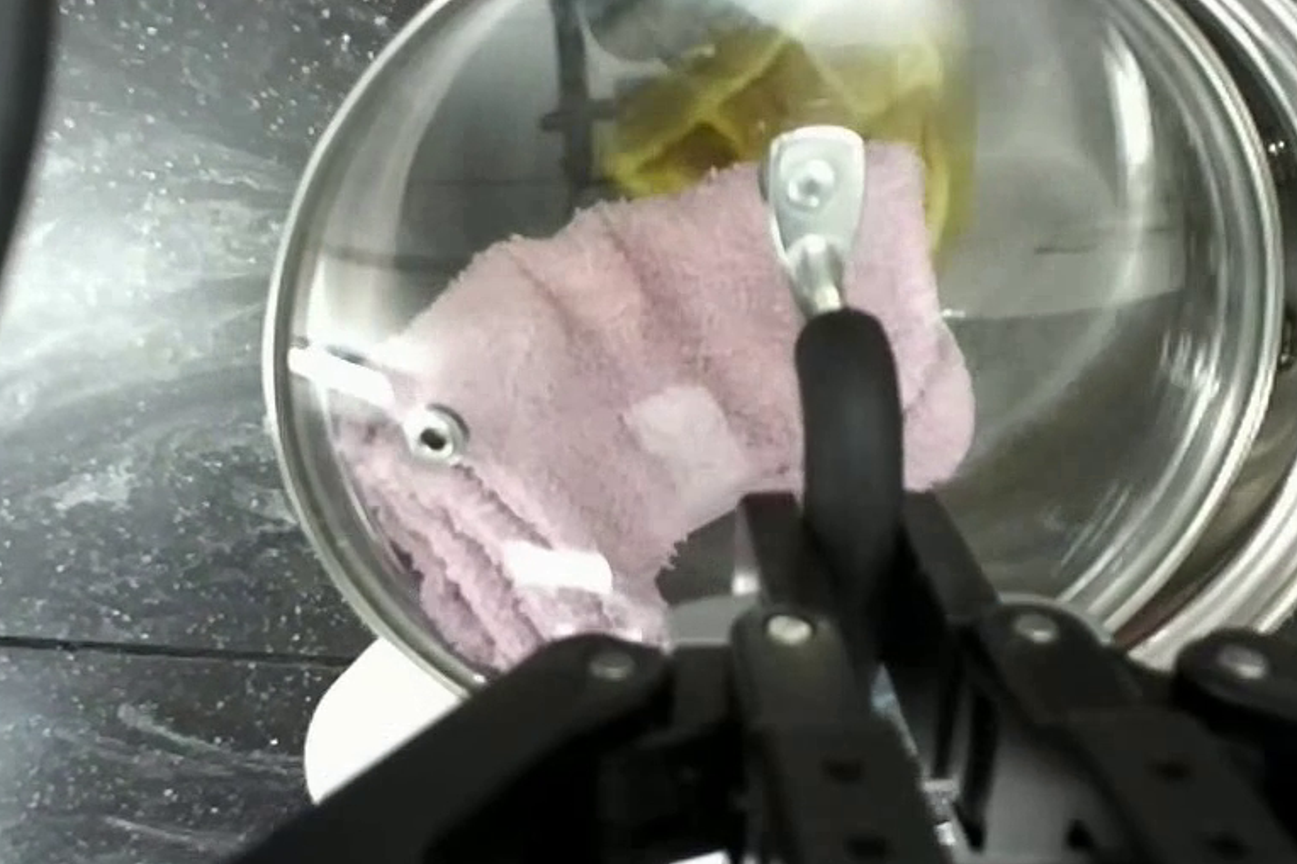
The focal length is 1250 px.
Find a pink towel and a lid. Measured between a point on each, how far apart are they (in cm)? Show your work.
Pink towel: at (603, 347), depth ≈ 21.2 cm
Lid: at (535, 316), depth ≈ 21.0 cm
Offset in the image plane ≈ 1.2 cm
Depth offset = 21.2 − 21.0 = 0.2 cm
Total distance = √(offset in the image plane² + depth offset²) = √(1.2² + 0.2²) = 1.2 cm
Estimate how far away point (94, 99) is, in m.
0.315
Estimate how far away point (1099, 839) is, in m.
0.095
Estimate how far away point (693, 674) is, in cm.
12.8
